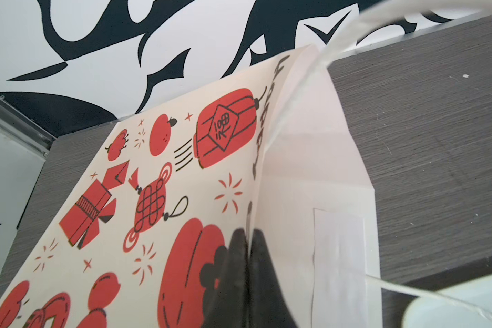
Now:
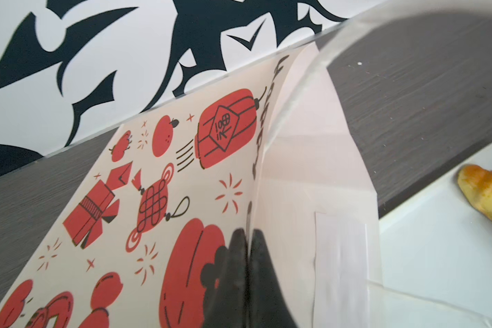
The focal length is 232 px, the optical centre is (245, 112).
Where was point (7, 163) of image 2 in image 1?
[89, 119]
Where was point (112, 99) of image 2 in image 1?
[181, 76]
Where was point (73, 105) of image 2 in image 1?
[148, 76]
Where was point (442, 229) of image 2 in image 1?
out of view
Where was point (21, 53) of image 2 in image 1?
[113, 21]
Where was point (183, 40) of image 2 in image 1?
[258, 25]
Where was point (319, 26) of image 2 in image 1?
[413, 25]
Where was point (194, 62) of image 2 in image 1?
[264, 49]
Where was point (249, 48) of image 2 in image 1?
[325, 42]
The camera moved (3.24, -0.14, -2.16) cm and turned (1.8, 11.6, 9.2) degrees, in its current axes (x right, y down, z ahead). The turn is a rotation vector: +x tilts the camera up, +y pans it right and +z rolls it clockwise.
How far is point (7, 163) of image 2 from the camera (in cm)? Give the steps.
In image 1: (89, 119)
Lens distortion: small
Without the rotation = (89, 119) rotated by (-1.8, -11.6, -9.2) degrees = (13, 162)
Parallax in x = 13 − 7 = 6 px, too small to triangulate
Depth by eye ≈ 41.7 cm
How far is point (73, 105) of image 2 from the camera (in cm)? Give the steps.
In image 1: (148, 76)
Lens distortion: small
Without the rotation = (148, 76) rotated by (-1.8, -11.6, -9.2) degrees = (83, 101)
Parallax in x = 83 − 73 = 10 px
Pixels from centre = 83 − 245 = -162 px
Depth = (focal length × move right − pixels from centre × move ahead) ÷ parallax = (232 × 3.24 − (-162) × (-2.16)) ÷ 10 = (751.68 − 349.92) ÷ 10 = 401.76 ÷ 10 = 40.2 cm
